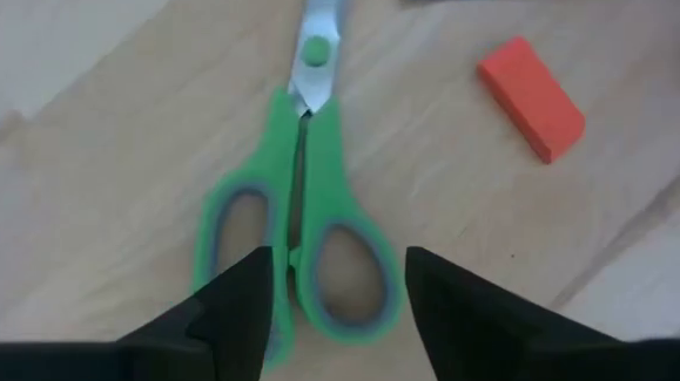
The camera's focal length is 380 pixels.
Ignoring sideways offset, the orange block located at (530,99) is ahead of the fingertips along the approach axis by 5 centimetres.
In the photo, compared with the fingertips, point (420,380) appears lower.
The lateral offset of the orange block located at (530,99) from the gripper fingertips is 8 centimetres right.
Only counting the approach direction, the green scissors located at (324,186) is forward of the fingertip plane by 3 centimetres.
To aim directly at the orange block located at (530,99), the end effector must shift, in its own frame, up.
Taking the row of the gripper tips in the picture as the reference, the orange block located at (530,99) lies above it.
